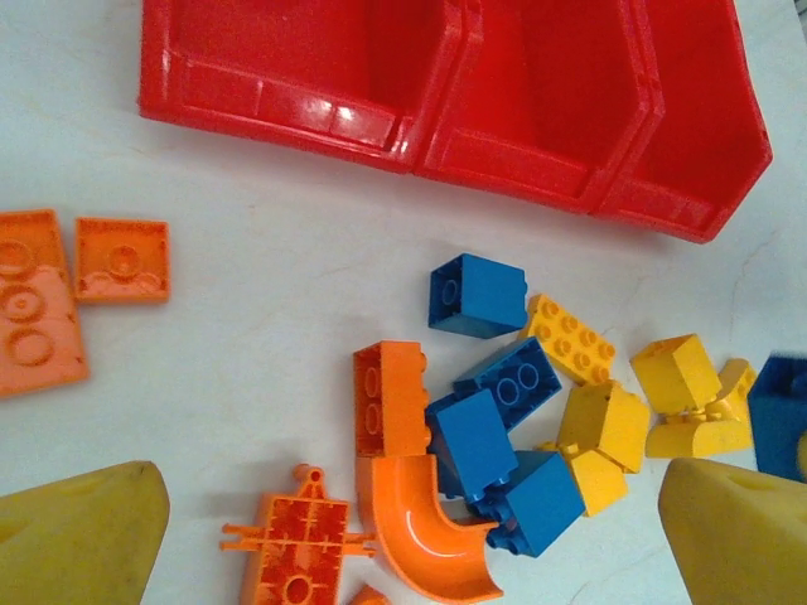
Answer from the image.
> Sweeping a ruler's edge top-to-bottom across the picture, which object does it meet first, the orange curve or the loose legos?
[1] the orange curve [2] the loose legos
2
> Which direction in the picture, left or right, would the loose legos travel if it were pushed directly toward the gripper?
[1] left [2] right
1
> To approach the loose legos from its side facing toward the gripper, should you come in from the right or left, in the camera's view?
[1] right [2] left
2
